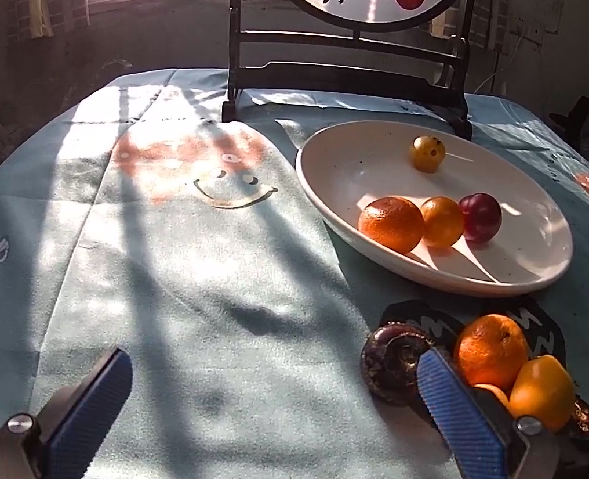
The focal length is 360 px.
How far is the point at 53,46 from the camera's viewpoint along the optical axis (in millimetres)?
867

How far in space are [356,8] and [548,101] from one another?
1.170 meters

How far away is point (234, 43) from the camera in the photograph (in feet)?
1.375

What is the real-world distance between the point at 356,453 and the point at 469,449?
0.088m

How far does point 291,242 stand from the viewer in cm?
25.3

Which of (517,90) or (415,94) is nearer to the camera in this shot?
(415,94)

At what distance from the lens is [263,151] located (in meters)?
0.348

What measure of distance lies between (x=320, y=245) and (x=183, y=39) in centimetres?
98.8

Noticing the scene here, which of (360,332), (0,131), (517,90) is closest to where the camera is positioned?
(360,332)

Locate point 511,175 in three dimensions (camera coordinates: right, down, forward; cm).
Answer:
(23.7, -7.1, 33.4)

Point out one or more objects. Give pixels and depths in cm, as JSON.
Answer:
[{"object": "dark red plum", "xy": [481, 217], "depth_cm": 24.6}, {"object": "yellow fruit", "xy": [428, 153], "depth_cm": 33.9}, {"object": "smaller orange fruit", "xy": [442, 221], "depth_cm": 23.3}, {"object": "light blue cloth", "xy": [170, 287], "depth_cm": 20.9}, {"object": "yellow-orange fruit", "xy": [542, 392], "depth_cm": 12.6}, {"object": "white oval plate", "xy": [332, 170], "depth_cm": 32.3}]

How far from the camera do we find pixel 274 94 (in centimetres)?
52.9

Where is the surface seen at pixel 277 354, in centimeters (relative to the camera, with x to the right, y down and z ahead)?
(-0.9, 6.2, 18.5)

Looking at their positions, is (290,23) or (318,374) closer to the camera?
(318,374)

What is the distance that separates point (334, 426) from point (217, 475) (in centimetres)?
6.0

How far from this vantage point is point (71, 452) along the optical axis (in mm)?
60

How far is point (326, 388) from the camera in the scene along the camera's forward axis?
0.171m

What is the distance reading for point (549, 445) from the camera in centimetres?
5.4
